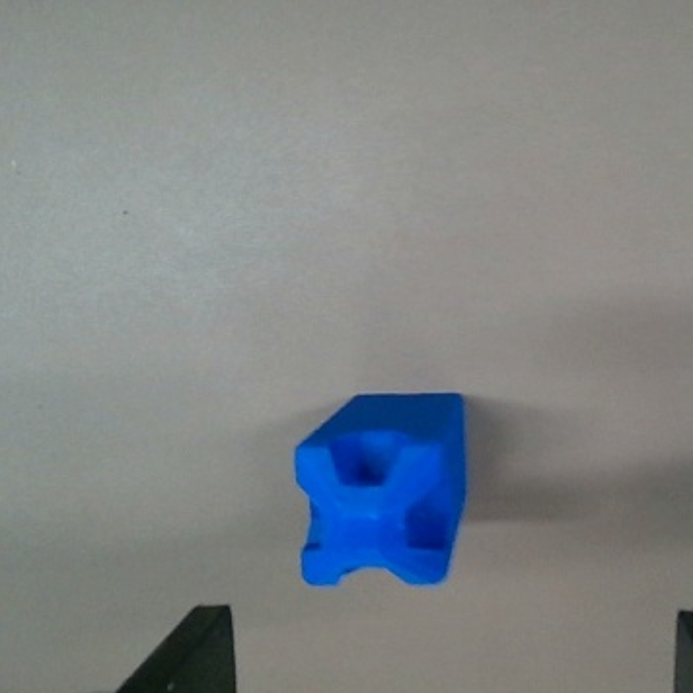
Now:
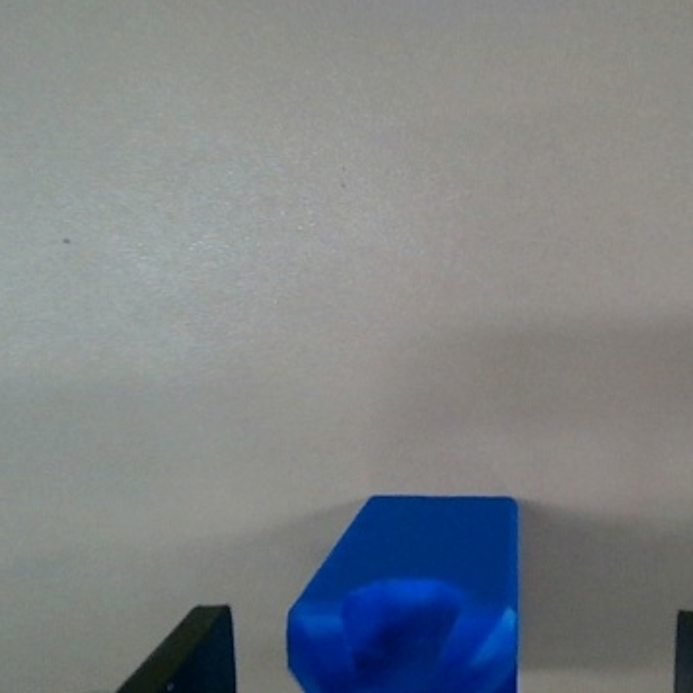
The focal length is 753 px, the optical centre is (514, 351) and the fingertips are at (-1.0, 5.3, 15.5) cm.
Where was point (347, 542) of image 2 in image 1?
[334, 416]
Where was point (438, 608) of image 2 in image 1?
[393, 445]
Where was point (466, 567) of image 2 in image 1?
[419, 427]
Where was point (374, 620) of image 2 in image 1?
[351, 453]
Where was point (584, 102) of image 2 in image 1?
[503, 98]
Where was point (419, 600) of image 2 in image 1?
[385, 444]
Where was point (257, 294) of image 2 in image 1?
[267, 248]
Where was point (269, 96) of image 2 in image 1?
[270, 99]
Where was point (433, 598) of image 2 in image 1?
[394, 442]
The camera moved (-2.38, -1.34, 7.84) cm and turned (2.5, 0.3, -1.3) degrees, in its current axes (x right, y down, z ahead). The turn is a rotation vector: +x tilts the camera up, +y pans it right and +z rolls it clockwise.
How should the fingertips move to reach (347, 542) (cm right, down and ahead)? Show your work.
In image 1: (334, 416)
Lens distortion: small
Without the rotation = (334, 416) rotated by (-2.5, -0.3, 1.3) degrees = (327, 445)
Disparity in y = 445 - 542 = -97 px
Pixels from centre = 445 - 351 = 94 px
Depth = (focal length · move down - pixels from centre · move ahead) / disparity = (753 · (-1.34) - 94 · 7.84) / (-97) = (-1009.02 - 736.96) / (-97) = -1745.98 / (-97) = 18.0 cm
Right of the camera = (x - centre x) · depth / focal length = (347 - 514) · 18.0 / 753 = -4.0 cm
Down from the camera = (y - centre y) · depth / focal length = (542 - 351) · 18.0 / 753 = 4.6 cm
From the fingertips = (right, down, depth) - fingertips = (-4.0, 4.6, 18.0) - (-1.0, 5.3, 15.5) = (-3.0, -0.7, 2.5) cm
If I closed now, would that point be between the fingertips? no
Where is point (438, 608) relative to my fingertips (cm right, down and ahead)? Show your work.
In image 1: (393, 445)
Lens distortion: small
Without the rotation = (393, 445) rotated by (-2.5, -0.3, 1.3) degrees = (386, 476)
Disparity in y = 476 - 608 = -132 px
Pixels from centre = 476 - 351 = 125 px
Depth = (focal length · move down - pixels from centre · move ahead) / disparity = (753 · (-1.34) - 125 · 7.84) / (-132) = (-1009.02 - 980) / (-132) = -1989.02 / (-132) = 15.1 cm
Right of the camera = (x - centre x) · depth / focal length = (438 - 514) · 15.1 / 753 = -1.5 cm
Down from the camera = (y - centre y) · depth / focal length = (608 - 351) · 15.1 / 753 = 5.2 cm
From the fingertips = (right, down, depth) - fingertips = (-1.5, 5.2, 15.1) - (-1.0, 5.3, 15.5) = (-0.5, -0.1, -0.4) cm
If I closed now, would that point be between the fingertips? yes
